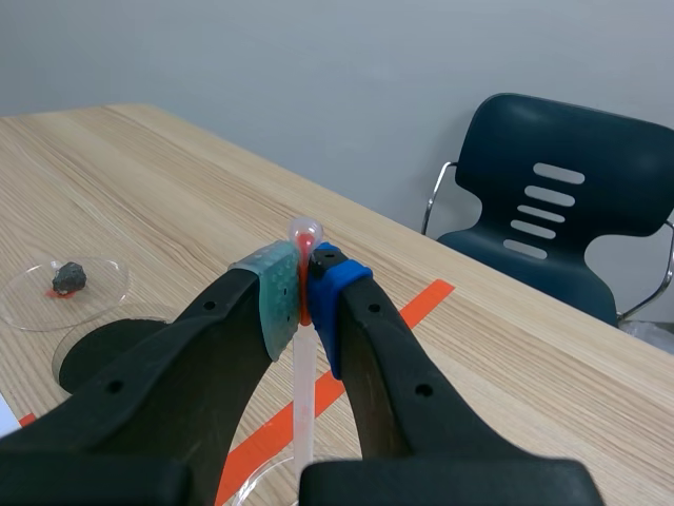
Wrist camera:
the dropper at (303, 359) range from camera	5.6 in.
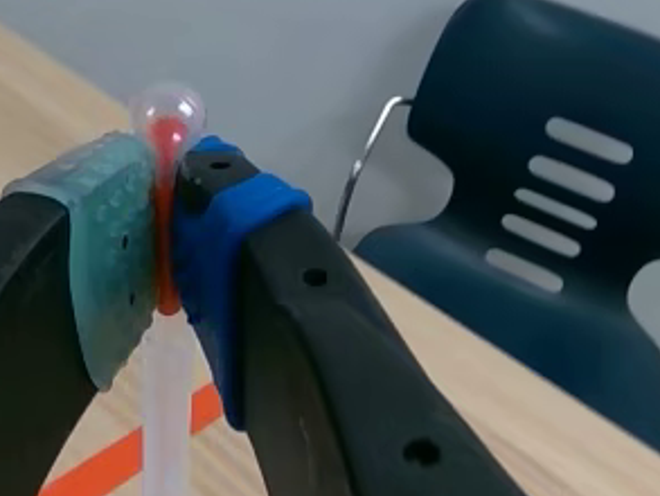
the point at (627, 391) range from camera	42.4 in.
